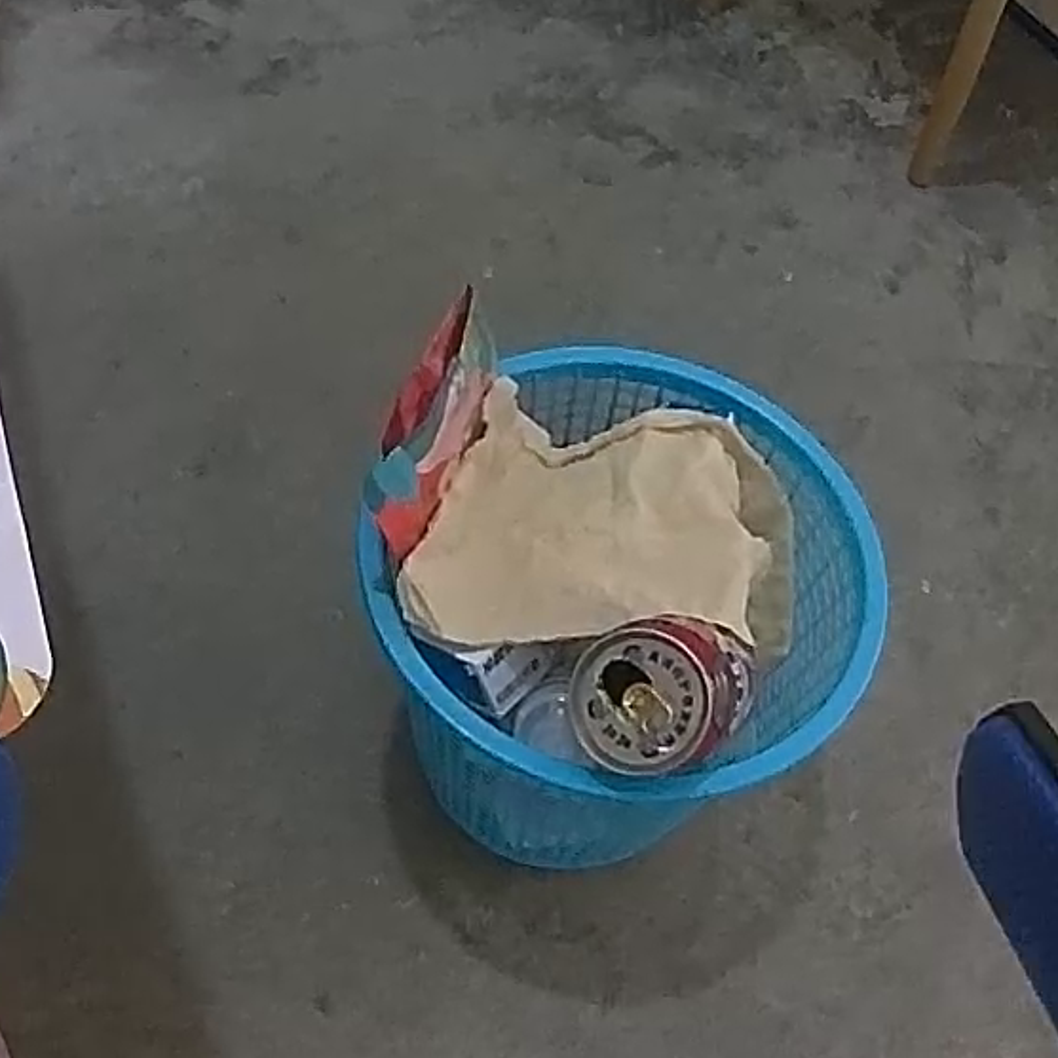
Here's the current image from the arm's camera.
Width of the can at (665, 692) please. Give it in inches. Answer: around 3.0 inches
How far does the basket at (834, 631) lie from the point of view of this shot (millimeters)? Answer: around 551 millimeters
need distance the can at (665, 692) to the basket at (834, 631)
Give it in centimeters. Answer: around 13.8 centimeters
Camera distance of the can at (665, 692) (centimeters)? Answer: around 45.6 centimeters
